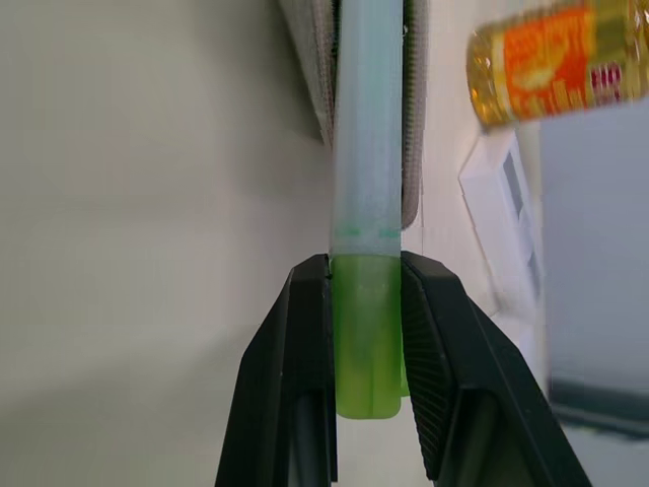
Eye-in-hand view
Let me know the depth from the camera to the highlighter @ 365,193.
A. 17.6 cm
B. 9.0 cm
B
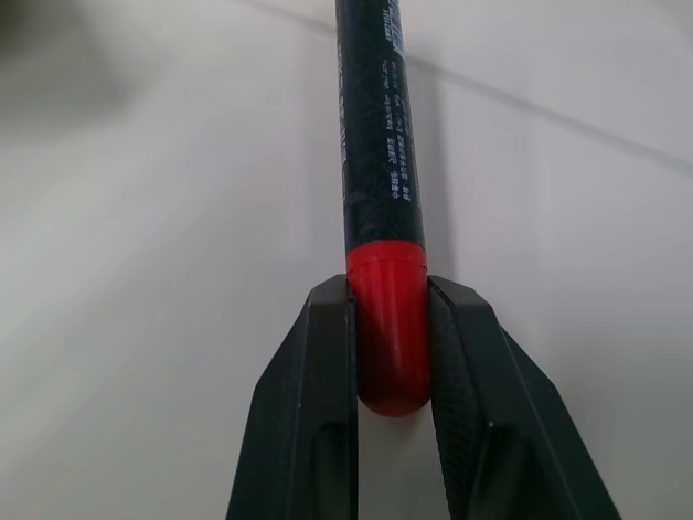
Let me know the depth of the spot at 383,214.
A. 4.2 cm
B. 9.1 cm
B
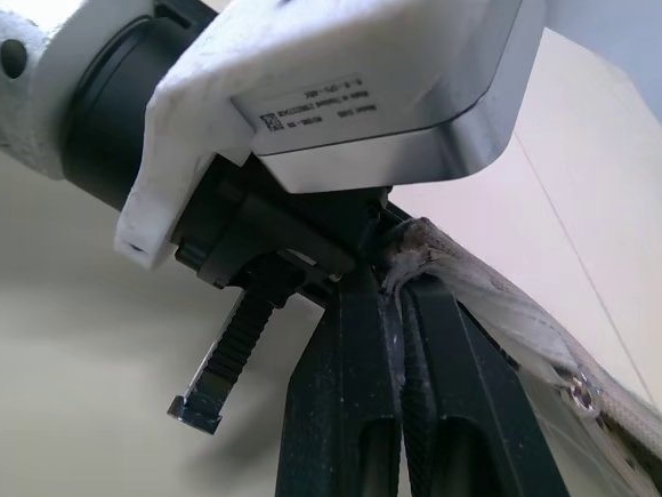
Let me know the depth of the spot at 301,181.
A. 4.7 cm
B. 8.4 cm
B
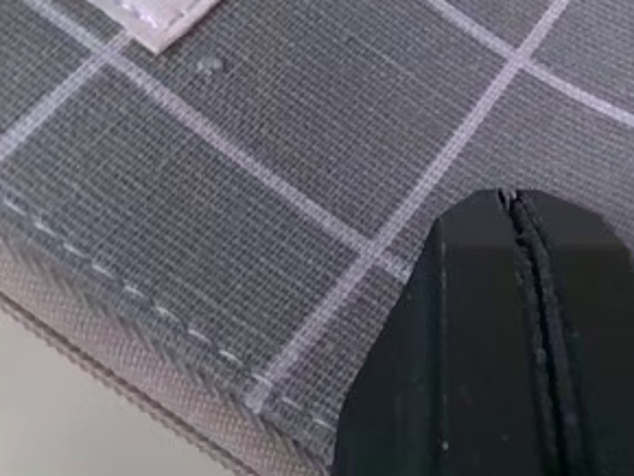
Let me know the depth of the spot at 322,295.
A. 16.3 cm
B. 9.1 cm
B
